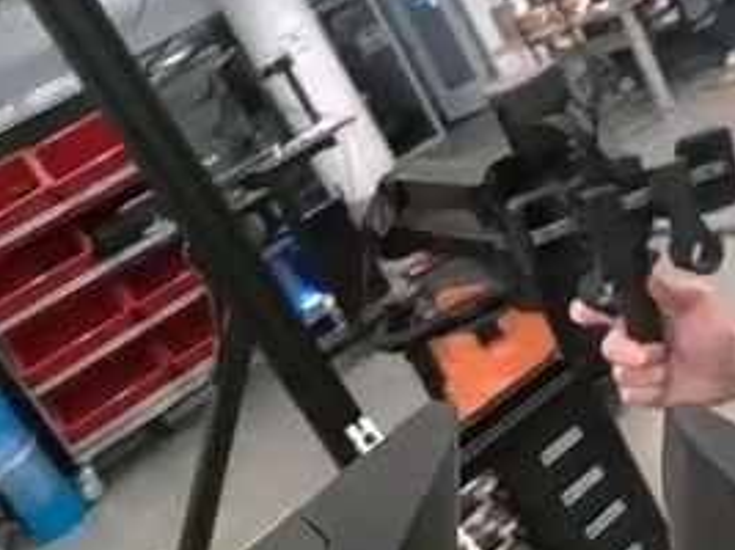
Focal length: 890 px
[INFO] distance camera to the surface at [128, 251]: 483 centimetres.
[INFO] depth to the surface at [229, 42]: 507 centimetres.
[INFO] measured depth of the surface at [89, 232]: 486 centimetres.
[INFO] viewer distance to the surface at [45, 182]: 483 centimetres.
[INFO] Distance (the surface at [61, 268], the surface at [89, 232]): 23 centimetres.
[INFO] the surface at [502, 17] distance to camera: 524 centimetres.
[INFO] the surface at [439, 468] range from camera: 9 centimetres.
